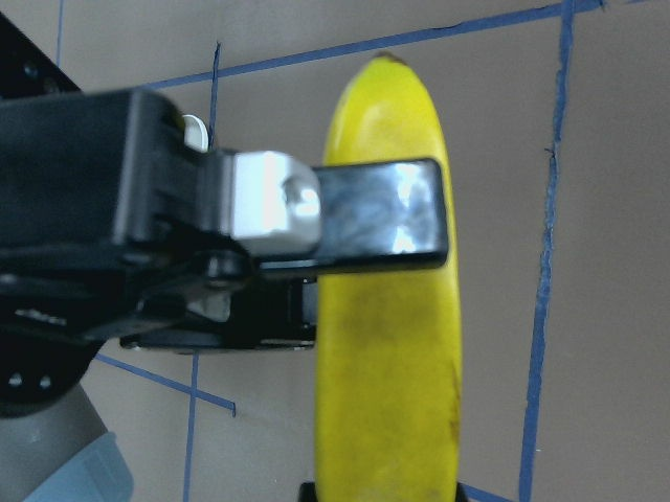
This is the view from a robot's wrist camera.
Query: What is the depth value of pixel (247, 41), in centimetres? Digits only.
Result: 56.8
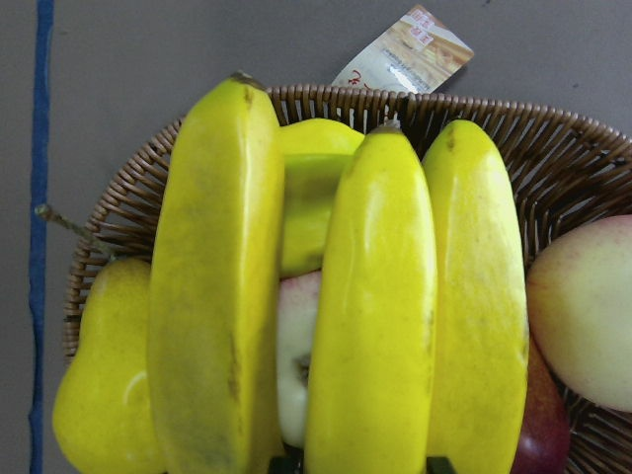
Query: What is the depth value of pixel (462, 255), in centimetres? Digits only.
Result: 16.4
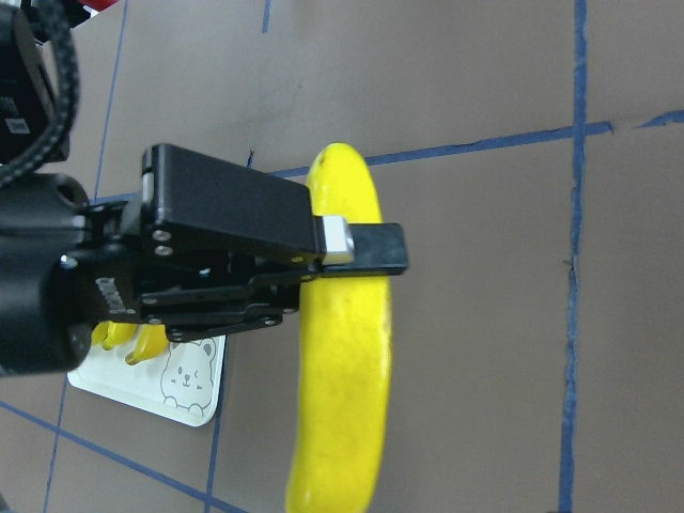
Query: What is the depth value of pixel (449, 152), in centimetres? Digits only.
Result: 47.5
